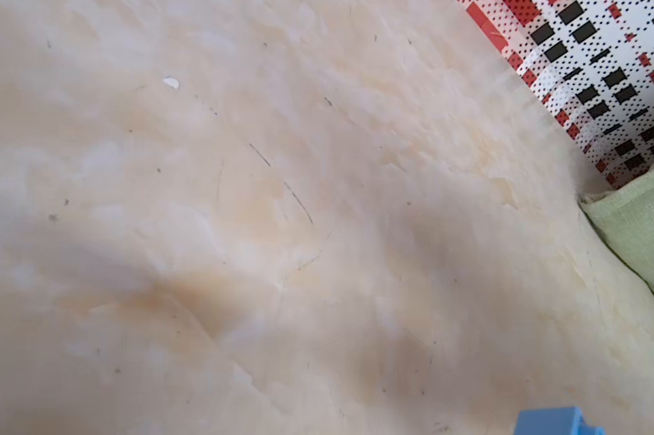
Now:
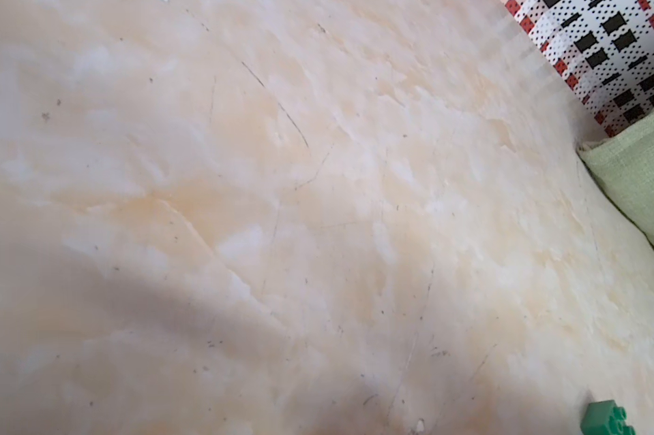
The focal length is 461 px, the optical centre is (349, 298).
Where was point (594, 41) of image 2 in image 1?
[595, 94]
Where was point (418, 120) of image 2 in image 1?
[422, 185]
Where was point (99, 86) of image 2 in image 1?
[108, 182]
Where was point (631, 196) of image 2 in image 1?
[632, 248]
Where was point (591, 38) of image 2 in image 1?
[592, 91]
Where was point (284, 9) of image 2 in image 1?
[291, 85]
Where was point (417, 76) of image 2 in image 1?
[421, 141]
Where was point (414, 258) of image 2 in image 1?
[417, 330]
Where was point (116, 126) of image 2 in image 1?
[123, 221]
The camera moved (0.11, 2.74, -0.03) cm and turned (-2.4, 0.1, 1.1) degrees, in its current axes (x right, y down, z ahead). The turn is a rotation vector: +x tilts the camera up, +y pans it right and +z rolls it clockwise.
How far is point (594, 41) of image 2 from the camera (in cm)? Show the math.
In image 1: (595, 94)
Lens distortion: small, but non-square pixels can throw off triangulation
Depth ≈ 57.7 cm
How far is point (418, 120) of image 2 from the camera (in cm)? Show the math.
In image 1: (422, 185)
Lens distortion: small, but non-square pixels can throw off triangulation
Depth ≈ 31.7 cm
